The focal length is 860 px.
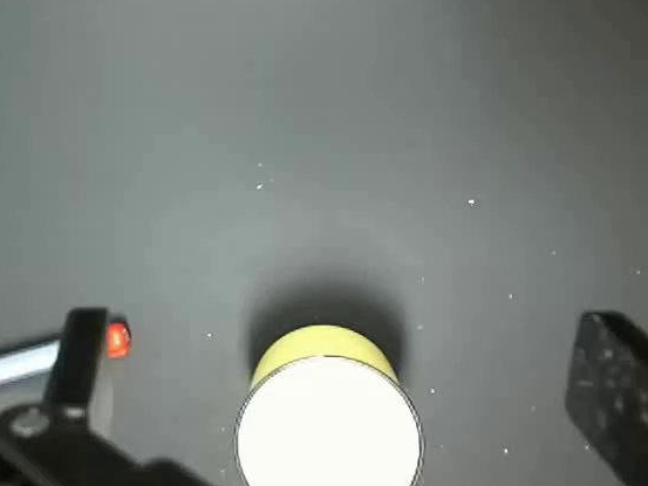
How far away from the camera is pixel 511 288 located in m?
0.521

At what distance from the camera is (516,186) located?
1.675 ft

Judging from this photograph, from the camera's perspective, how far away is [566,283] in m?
0.521

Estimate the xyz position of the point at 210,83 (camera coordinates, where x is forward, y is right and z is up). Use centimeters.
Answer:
(49.6, -6.6, 9.3)

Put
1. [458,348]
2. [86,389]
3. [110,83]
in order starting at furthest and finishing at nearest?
[458,348] → [110,83] → [86,389]

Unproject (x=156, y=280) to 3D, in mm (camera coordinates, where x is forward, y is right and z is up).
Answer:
(516, -102, -23)

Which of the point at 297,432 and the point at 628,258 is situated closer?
the point at 297,432

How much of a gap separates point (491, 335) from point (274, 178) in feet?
0.514

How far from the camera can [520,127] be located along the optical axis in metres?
0.505

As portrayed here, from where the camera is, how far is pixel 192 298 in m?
0.518

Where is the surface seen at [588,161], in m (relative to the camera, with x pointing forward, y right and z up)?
(0.509, 0.144, 0.046)

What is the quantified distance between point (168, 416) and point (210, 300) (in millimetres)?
81

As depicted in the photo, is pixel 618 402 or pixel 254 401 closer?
pixel 618 402

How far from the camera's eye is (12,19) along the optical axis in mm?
486

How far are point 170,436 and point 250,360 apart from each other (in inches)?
2.84

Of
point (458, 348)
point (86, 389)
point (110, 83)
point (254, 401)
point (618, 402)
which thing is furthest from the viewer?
point (458, 348)

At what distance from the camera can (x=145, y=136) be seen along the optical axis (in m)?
0.500

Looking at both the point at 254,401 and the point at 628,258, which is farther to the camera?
the point at 628,258

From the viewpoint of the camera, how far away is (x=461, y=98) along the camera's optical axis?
0.501 meters

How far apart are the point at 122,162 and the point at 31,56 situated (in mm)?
83

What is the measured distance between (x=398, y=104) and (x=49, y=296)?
0.240m

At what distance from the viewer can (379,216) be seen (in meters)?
0.512

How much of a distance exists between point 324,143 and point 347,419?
0.161 m
